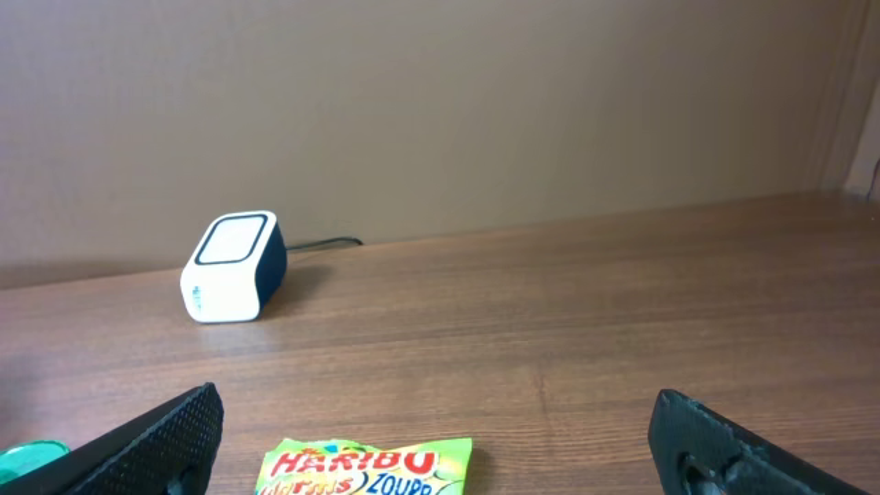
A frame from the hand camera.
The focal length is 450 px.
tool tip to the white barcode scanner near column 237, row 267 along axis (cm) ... 35.5
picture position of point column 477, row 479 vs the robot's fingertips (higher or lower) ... lower
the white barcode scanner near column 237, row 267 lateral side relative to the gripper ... left
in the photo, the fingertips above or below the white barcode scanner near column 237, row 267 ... below
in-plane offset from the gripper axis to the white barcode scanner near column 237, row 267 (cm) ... left by 21.8 / down by 15.0
